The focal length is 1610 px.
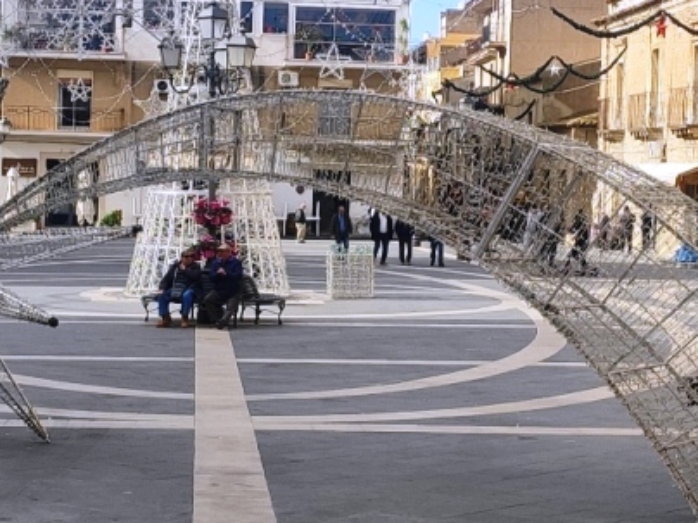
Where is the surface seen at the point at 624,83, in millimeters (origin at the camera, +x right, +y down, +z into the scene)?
(8171, -5277, 47816)

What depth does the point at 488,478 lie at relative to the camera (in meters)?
11.5

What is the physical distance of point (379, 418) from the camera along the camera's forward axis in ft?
47.0

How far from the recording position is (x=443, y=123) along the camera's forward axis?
34.6 ft

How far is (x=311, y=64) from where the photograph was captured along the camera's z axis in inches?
2287

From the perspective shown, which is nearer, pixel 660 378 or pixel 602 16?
pixel 660 378

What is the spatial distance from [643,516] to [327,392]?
588cm

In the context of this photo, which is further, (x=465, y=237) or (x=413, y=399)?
(x=413, y=399)

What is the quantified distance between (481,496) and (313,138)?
2690mm

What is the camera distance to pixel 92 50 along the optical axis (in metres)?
58.1

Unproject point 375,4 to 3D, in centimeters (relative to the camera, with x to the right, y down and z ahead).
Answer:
(98, -946, 5909)

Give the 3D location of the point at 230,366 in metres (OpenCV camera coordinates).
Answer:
(-1.30, 1.15, 17.71)

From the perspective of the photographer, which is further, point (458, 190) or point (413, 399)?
point (413, 399)

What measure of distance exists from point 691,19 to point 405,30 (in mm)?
19107

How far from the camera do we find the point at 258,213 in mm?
25664

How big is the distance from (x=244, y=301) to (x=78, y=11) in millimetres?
34993

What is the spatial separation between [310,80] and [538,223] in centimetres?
4992

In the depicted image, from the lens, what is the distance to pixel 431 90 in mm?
68450

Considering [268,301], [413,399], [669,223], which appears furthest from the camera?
[268,301]

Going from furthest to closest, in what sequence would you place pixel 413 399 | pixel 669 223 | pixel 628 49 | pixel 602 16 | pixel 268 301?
pixel 602 16 → pixel 628 49 → pixel 268 301 → pixel 413 399 → pixel 669 223

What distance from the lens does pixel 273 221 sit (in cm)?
2597

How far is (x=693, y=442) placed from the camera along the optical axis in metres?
9.85

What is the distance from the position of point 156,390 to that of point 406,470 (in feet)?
14.9
